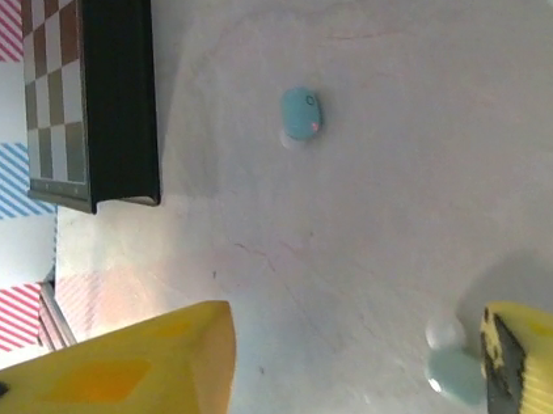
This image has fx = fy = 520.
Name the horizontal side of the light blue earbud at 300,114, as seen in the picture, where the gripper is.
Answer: Right.
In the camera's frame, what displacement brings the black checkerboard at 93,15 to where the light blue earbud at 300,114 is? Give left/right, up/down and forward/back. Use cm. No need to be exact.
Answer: 14 centimetres right, then 7 centimetres down, then 11 centimetres back.
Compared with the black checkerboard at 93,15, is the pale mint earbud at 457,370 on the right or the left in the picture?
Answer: Right.
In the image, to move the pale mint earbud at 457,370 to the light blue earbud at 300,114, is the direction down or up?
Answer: Up.
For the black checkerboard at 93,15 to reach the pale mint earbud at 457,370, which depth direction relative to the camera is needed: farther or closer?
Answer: Closer.
